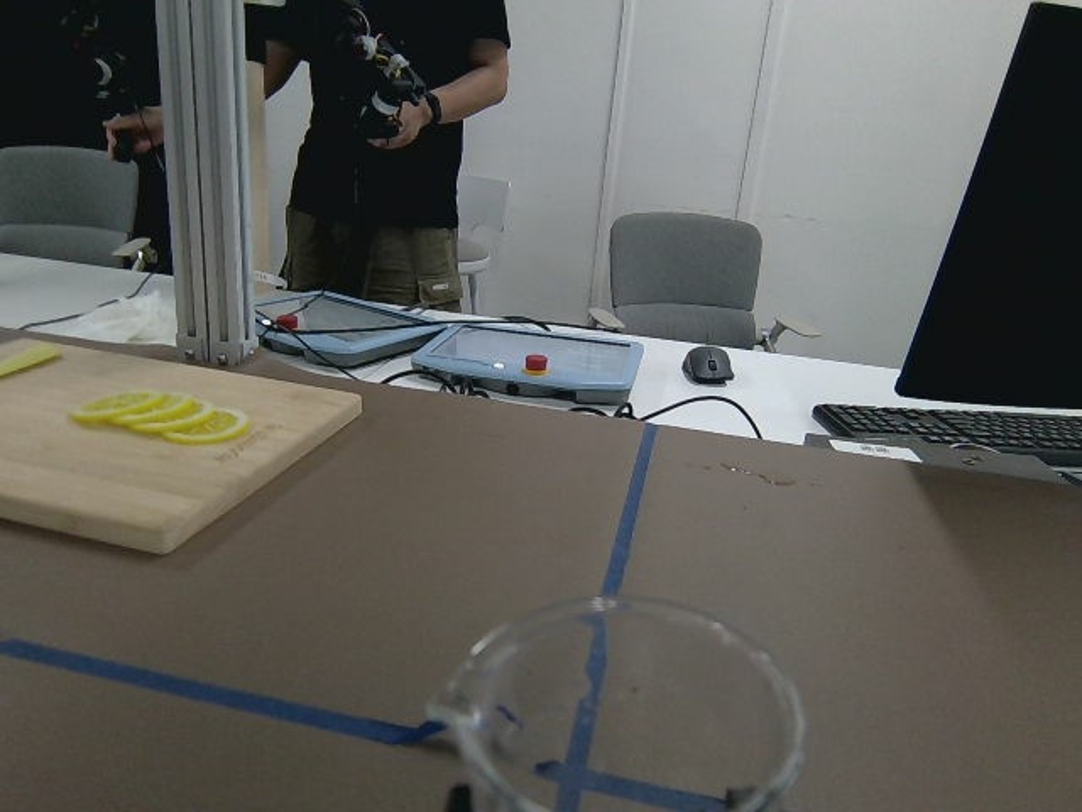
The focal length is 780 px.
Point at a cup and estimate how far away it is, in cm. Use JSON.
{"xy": [595, 702], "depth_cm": 33.7}
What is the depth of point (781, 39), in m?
2.25
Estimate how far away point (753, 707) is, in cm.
34.3
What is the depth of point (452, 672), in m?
0.35
